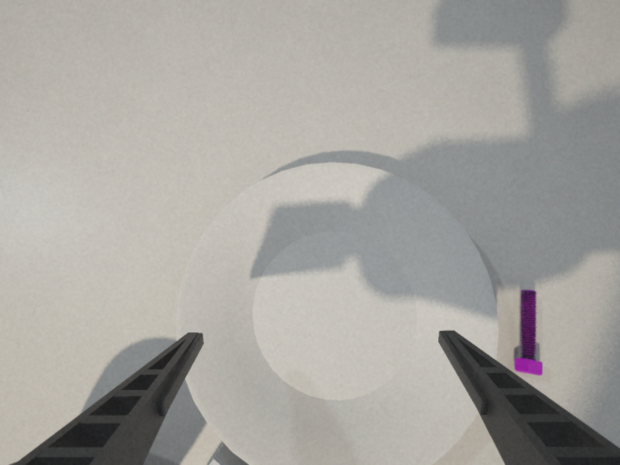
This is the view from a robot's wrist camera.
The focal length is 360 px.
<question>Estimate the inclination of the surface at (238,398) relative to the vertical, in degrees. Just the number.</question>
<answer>58</answer>
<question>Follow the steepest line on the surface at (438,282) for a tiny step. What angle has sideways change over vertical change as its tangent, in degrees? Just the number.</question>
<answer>59</answer>
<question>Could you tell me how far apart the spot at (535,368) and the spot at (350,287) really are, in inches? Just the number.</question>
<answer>4.0</answer>
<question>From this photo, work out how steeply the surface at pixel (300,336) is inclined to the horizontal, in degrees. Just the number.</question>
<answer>0</answer>
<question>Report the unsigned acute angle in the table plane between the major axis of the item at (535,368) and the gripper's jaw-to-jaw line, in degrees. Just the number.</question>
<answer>80</answer>
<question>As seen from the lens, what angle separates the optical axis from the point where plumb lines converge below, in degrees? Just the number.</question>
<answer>16</answer>
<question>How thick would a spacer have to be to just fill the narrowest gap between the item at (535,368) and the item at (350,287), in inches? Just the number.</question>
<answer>0.9</answer>
